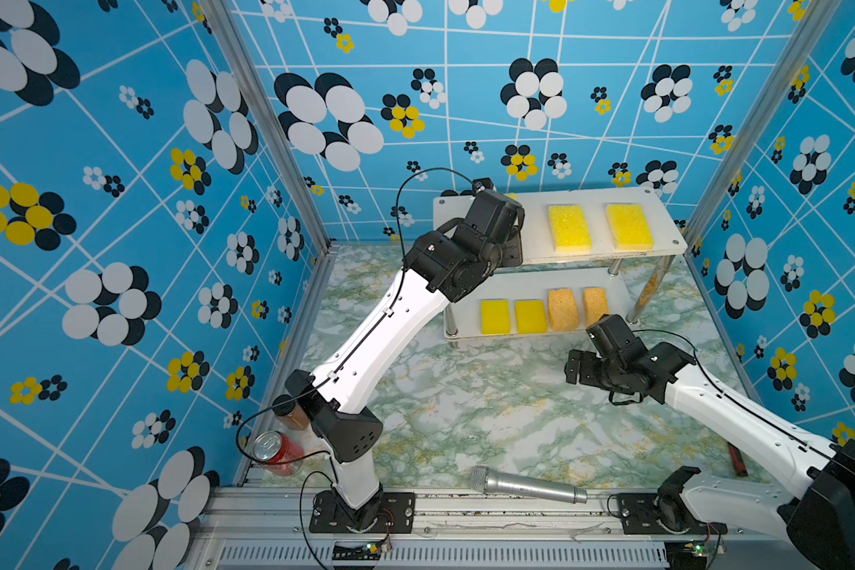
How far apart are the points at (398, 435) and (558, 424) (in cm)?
36.5
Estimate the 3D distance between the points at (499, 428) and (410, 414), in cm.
21.1
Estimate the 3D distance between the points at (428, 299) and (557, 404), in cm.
57.8
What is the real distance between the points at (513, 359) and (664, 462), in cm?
39.5
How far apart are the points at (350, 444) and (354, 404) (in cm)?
6.0
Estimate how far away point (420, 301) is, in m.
0.452
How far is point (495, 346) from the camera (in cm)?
99.6
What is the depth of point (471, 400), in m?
0.907
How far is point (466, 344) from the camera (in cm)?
99.6
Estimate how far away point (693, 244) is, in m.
1.233
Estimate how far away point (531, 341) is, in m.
1.009
